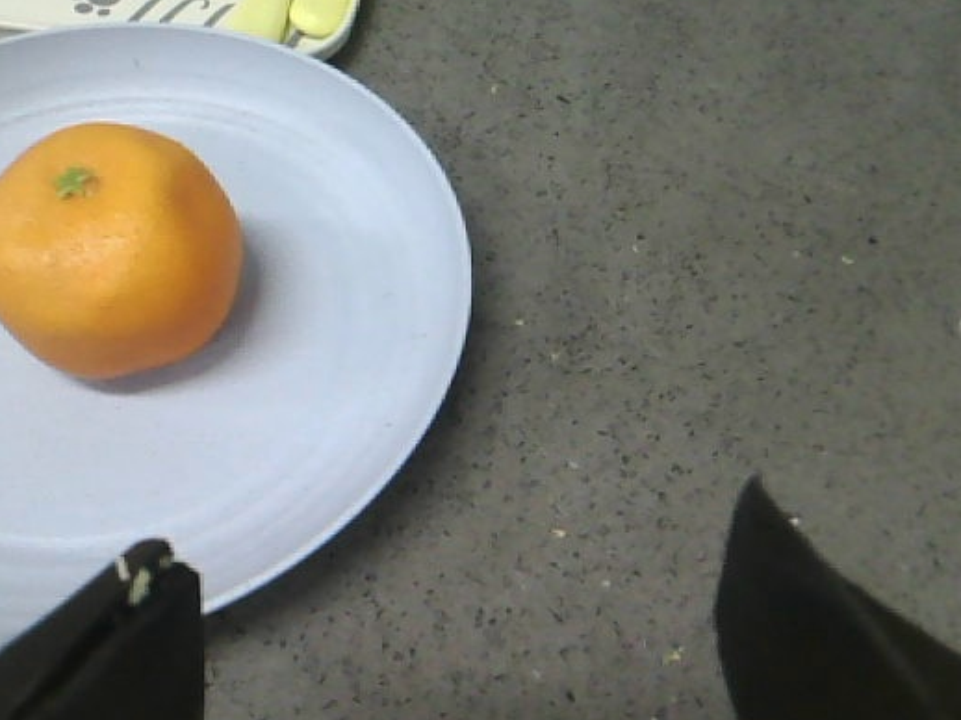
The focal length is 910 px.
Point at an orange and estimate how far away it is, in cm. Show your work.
Position in the image: (104, 240)
Edges: (16, 158), (202, 344)
Size in the image = √((202 − 16)² + (344 − 158)²) = 263 px
True size ≈ 7.1 cm
Distance = focal length × true size / size in the image = 910 × 7.1 / 263 = 24.6 cm
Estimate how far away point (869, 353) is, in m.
0.298
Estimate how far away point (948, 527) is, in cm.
26.5
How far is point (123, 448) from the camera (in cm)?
26.7
